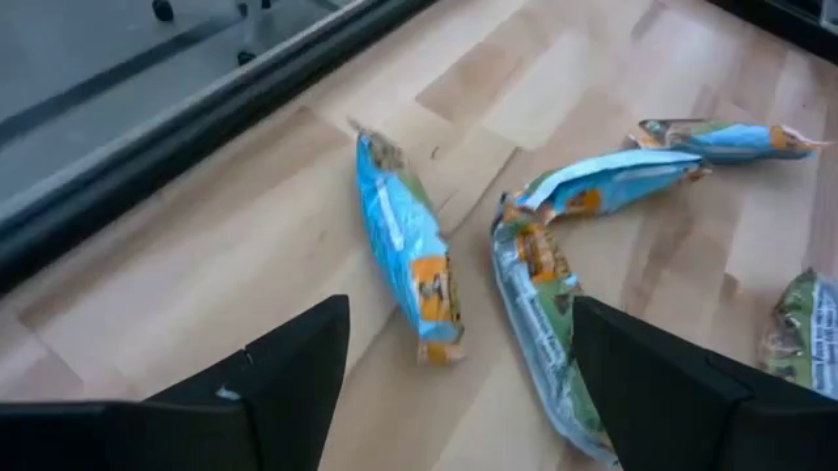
Right now, the blue bar at (x=409, y=249) is 0.086 m from the gripper tips.
